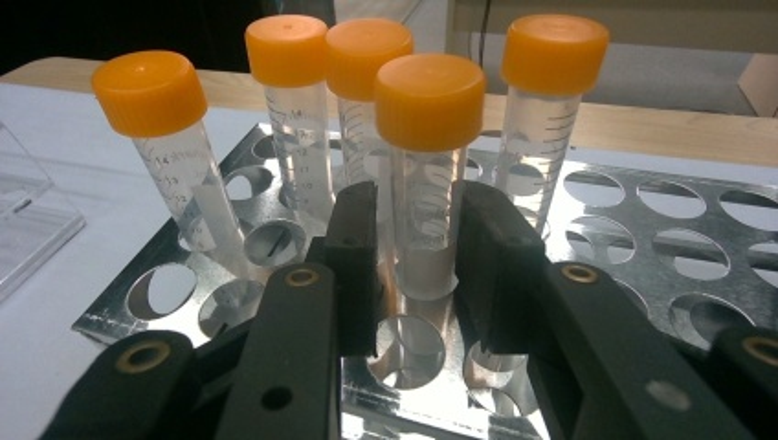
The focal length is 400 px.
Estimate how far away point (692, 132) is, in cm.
30.7
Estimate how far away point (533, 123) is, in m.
0.092
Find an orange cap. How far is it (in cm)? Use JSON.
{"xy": [147, 87], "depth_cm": 8.2}
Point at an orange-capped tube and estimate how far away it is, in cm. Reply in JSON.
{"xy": [430, 85], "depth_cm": 6.1}
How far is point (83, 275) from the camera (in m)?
0.211
